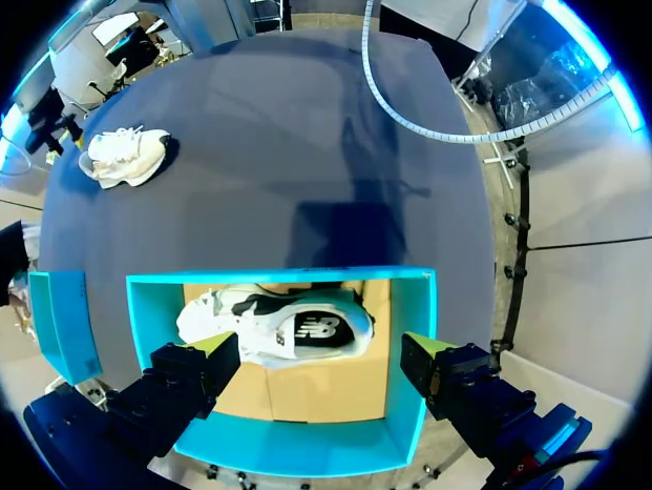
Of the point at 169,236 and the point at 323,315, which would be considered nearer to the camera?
the point at 323,315

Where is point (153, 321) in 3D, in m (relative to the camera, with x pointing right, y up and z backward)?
(-0.250, -0.109, -0.237)

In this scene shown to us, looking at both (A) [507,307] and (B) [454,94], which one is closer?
(B) [454,94]

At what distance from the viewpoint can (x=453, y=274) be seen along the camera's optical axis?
351 millimetres

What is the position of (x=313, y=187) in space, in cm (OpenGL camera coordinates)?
(-2.0, 9.4, -35.6)

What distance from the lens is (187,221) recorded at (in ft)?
1.137

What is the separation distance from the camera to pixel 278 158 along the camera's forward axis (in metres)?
0.360

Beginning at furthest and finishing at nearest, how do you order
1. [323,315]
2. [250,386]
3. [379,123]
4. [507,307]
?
[507,307] > [379,123] > [250,386] > [323,315]

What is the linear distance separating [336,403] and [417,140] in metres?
0.509

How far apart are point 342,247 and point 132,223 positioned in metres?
0.446

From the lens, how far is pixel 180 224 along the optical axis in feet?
1.134

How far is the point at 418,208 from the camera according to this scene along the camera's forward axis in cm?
35.8

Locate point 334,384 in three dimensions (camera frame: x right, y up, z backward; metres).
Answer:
(0.015, -0.237, -0.326)

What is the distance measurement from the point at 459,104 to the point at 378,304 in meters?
0.501

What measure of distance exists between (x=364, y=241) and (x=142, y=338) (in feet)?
1.206

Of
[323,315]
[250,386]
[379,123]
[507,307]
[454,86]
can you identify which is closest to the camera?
[323,315]

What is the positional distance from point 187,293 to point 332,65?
55.9cm

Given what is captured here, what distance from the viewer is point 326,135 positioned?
366 mm

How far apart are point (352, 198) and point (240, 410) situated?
1.451ft

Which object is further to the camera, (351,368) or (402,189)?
(402,189)

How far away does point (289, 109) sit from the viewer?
1.211 feet

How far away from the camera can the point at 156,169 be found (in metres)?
0.353

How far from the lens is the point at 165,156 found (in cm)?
34.0
